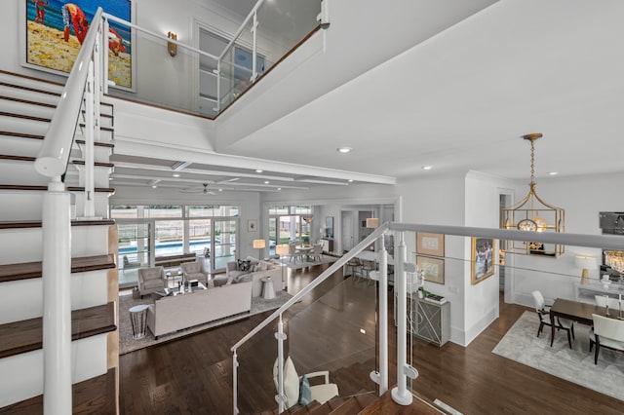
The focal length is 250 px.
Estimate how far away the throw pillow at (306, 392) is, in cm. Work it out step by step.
Opposite edges: (305, 376), (305, 406)
Real span ≈ 30.6 cm
Span in pixels = 406 - 376 = 30 px
Depth = focal length * real span / span in pixels = 250 * 30.6 / 30 = 255.0 cm
